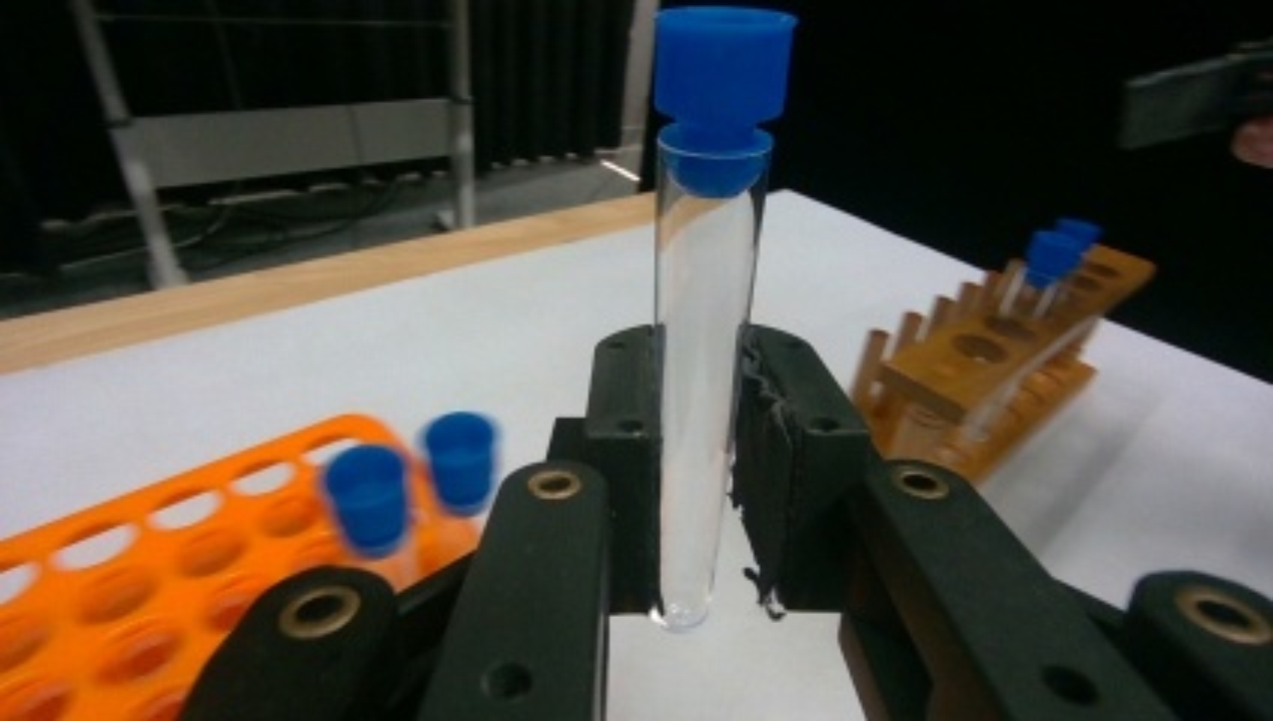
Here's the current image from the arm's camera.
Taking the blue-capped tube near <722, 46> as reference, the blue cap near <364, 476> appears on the left side in the photo.
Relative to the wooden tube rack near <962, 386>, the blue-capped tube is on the left in the image.
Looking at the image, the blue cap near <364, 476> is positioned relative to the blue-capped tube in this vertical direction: down.
